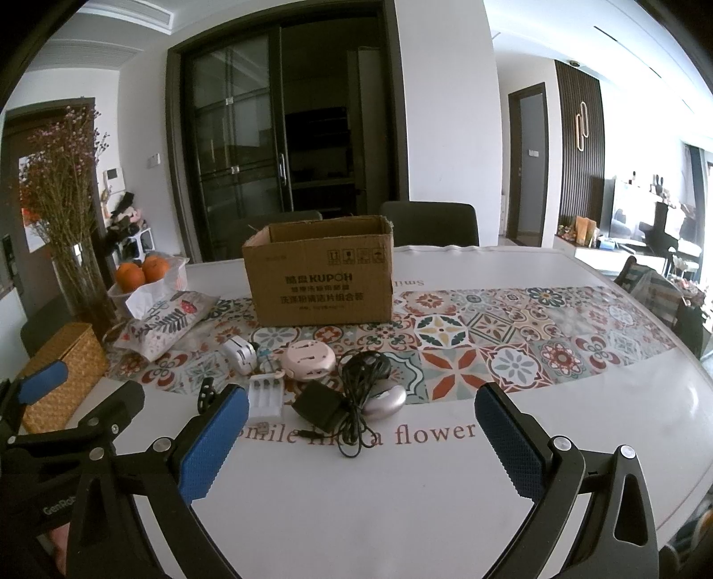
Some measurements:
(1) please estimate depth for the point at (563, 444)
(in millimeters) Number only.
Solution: 59
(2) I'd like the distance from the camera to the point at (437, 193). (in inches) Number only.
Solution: 57.9
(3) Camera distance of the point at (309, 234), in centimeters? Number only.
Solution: 50.7
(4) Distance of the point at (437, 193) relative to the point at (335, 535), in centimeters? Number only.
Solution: 162.5
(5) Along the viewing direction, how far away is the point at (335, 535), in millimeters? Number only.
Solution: 175
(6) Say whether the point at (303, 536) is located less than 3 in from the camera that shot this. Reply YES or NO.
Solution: NO
